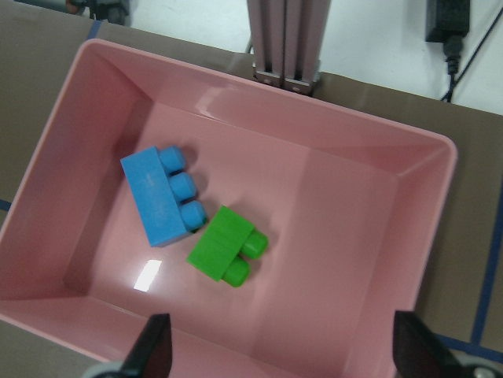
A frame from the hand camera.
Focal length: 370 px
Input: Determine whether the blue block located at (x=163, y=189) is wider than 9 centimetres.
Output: nope
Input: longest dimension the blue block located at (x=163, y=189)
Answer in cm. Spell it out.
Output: ten centimetres
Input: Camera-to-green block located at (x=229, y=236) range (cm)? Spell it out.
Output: thirty-five centimetres
